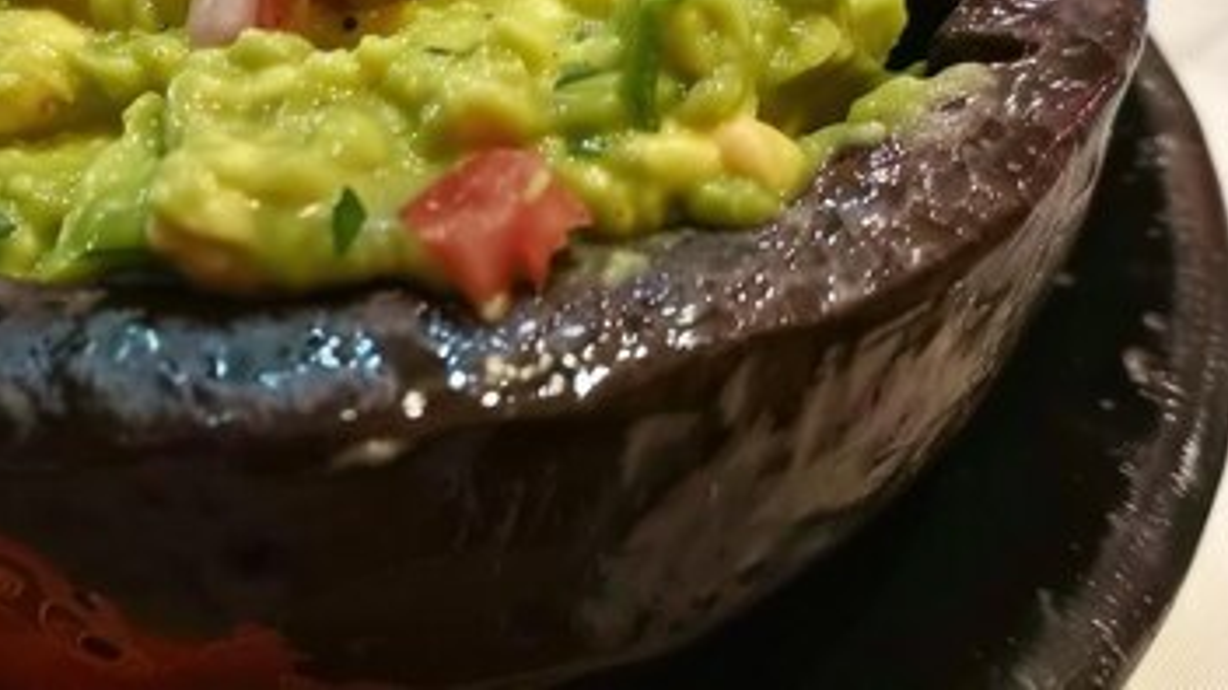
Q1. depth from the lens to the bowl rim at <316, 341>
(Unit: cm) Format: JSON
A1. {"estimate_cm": 30.3}

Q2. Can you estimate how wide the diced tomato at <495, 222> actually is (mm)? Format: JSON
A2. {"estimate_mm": 14}

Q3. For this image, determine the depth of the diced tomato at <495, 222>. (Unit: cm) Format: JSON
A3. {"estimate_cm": 30.9}

